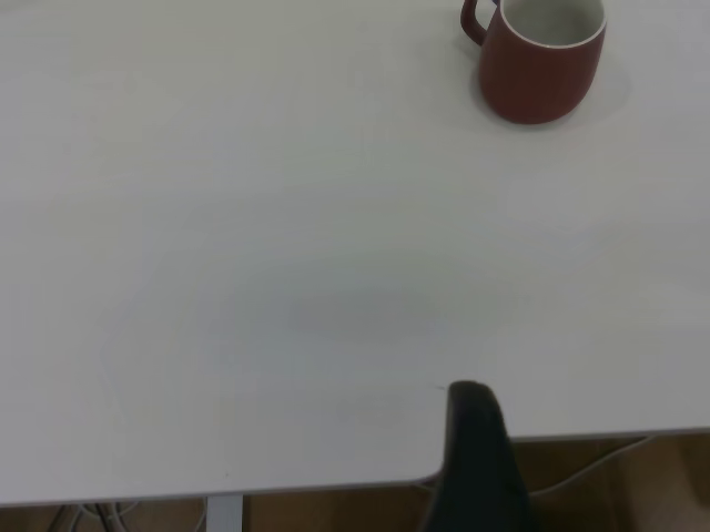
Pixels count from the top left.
[request] If I'm looking through this camera, how far away is the cup @ (540, 55)? (Unit: metres) No need to be exact. Answer in a sentence.
[reply] By my estimate, the cup @ (540, 55) is 0.51m from the camera.
[request] Taking depth into account, what's the distance between the spot at pixel (130, 150) and the cup @ (540, 55)? (Unit: metres) No need to be exact. Answer in a sentence.
[reply] The distance separating the spot at pixel (130, 150) and the cup @ (540, 55) is roughly 0.33m.
[request] Tell me by how much the spot at pixel (675, 59) is farther from the camera than the spot at pixel (93, 288). (Unit: metres) No need to be exact. Answer in a sentence.
[reply] Measured from the camera, the spot at pixel (675, 59) sits behind the spot at pixel (93, 288) by 0.10m.
[request] how far away is the spot at pixel (438, 372) from the camera in this shot
(Unit: metres) No need to be exact. Answer in a sentence.
[reply] The camera sees the spot at pixel (438, 372) at a depth of 0.48m.
[request] Is the spot at pixel (24, 416) nearer than 0.2m to the camera or not?
[reply] nope
